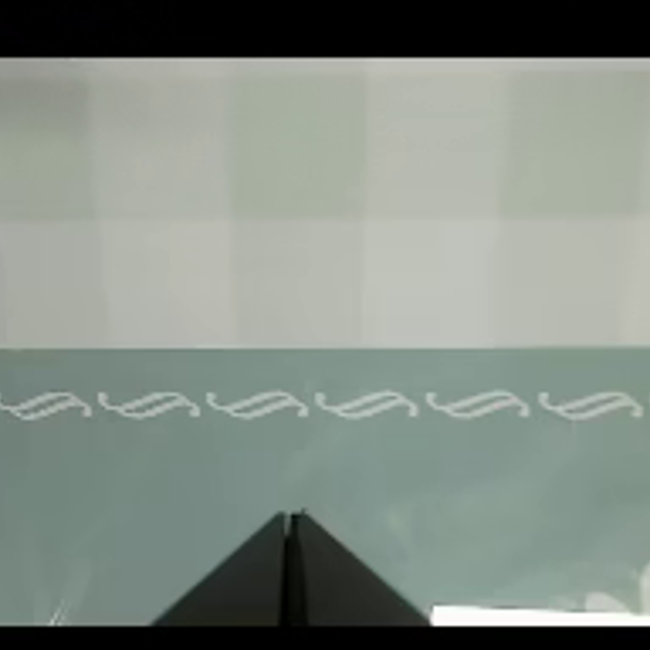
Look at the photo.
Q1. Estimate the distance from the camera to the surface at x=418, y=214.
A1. About 25.5 centimeters.

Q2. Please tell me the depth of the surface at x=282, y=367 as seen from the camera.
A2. About 26.8 centimeters.

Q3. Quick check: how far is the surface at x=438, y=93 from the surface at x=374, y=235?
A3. About 4.7 centimeters.

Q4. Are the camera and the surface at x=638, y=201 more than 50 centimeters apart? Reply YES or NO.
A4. NO.

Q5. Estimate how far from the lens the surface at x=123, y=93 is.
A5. About 24.2 centimeters.

